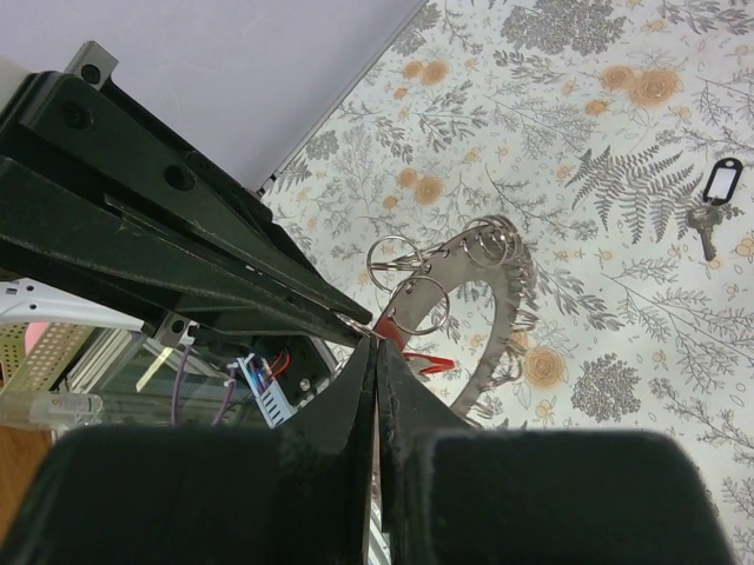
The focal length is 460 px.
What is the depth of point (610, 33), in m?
0.52
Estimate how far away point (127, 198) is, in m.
0.15
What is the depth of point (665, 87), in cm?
47.0
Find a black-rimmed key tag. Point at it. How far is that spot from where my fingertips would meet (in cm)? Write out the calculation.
Where the fingertips would meet: pixel (379, 345), depth ≈ 14.9 cm
Black-rimmed key tag: pixel (726, 171), depth ≈ 41.9 cm
Forward = object depth - fingertip depth = 41.9 - 14.9 = 27.0 cm
Right of the fingertips ≈ 31.8 cm
Down from the fingertips ≈ -12.6 cm
Straight-line distance = sqrt(forward^2 + right^2 + down^2) = sqrt(27.0^2 + 31.8^2 + (-12.6)^2) = 43.6 cm
